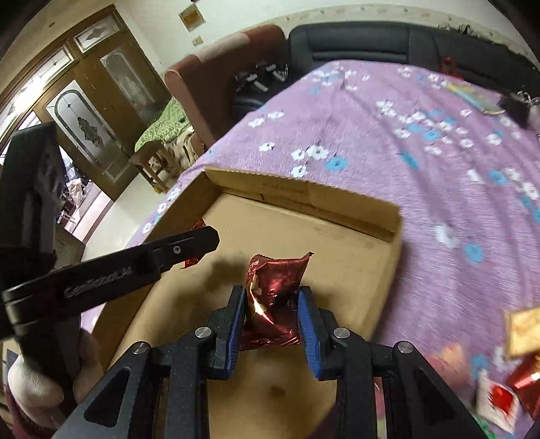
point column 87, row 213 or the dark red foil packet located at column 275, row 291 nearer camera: The dark red foil packet located at column 275, row 291
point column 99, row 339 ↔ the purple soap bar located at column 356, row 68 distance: No purple soap bar in view
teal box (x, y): No teal box in view
